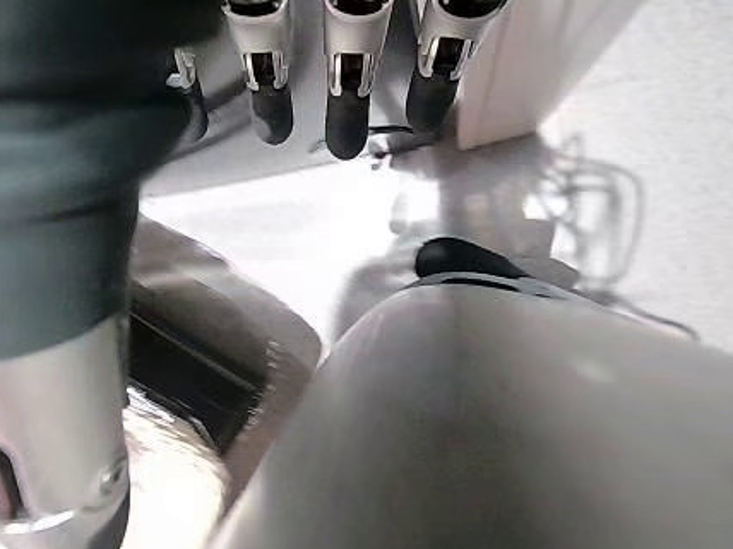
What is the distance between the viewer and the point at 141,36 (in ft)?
0.165

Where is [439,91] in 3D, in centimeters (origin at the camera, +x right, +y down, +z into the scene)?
(2.0, -5.3, 16.1)

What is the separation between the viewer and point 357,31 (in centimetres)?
14.1

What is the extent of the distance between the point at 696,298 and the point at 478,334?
0.597 metres

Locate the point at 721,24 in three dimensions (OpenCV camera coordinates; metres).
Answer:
(0.374, -0.268, 0.648)

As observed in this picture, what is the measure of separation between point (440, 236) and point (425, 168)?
0.280 ft

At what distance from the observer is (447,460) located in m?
0.118

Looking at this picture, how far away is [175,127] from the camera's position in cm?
6.0

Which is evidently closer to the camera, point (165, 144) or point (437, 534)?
point (165, 144)

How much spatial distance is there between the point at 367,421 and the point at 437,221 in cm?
56.5

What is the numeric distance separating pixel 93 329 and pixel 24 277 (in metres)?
0.012

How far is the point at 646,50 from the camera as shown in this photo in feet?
2.145

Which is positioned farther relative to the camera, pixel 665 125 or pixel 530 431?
pixel 665 125

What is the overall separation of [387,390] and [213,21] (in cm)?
9.4

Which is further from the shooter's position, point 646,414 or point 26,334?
point 646,414

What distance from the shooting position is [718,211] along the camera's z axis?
65.0 centimetres

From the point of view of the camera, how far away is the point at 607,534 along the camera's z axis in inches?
4.22

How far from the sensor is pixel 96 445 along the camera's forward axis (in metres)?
0.073

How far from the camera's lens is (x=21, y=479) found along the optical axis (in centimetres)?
6.8

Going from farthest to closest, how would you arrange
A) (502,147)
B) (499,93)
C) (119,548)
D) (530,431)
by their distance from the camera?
(502,147)
(499,93)
(530,431)
(119,548)

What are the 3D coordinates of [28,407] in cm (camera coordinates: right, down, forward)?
(-4.3, 1.7, 6.3)

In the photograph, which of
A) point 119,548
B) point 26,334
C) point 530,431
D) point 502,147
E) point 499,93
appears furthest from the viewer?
point 502,147

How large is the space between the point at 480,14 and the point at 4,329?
12.1 cm
